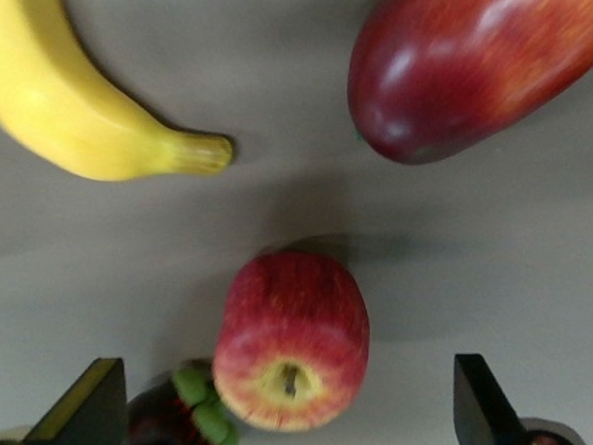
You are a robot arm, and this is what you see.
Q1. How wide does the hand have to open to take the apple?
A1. Around 6.2 centimetres, I'd say.

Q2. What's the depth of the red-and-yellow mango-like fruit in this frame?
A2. About 16.4 centimetres.

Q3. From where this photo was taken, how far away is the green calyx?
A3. Maybe 27.9 centimetres.

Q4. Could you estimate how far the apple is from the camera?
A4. I'd estimate 21.6 centimetres.

